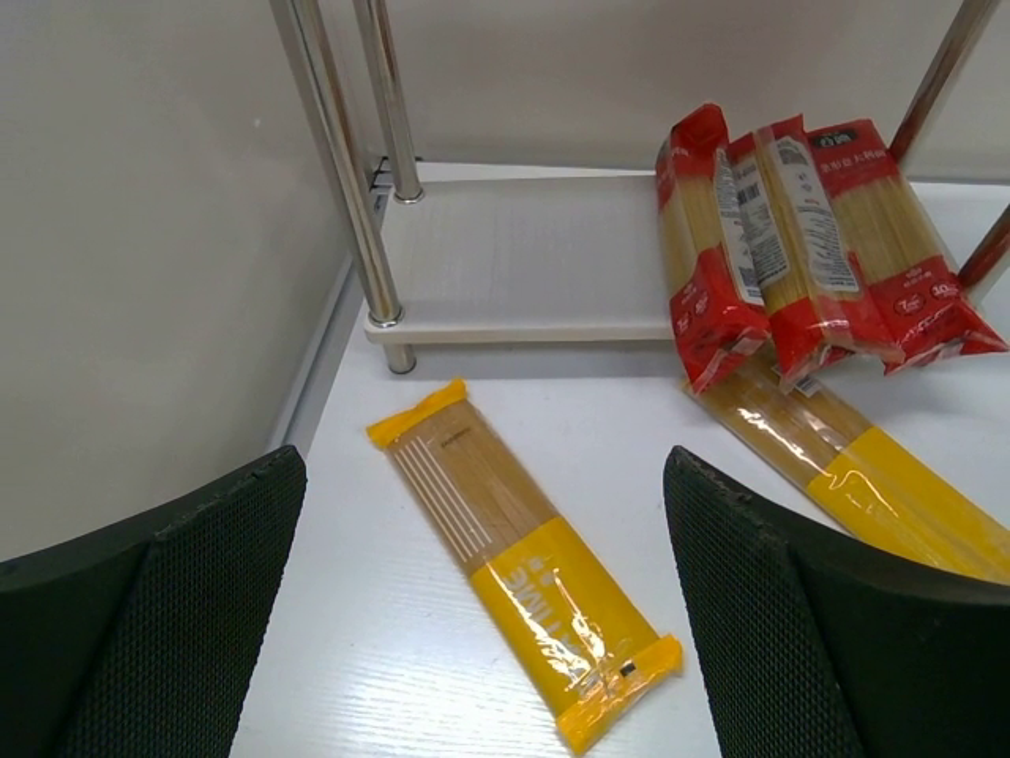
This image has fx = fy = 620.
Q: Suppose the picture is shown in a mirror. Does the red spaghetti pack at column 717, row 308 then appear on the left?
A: Yes
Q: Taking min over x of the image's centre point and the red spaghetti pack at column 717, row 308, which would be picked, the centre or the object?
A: The centre
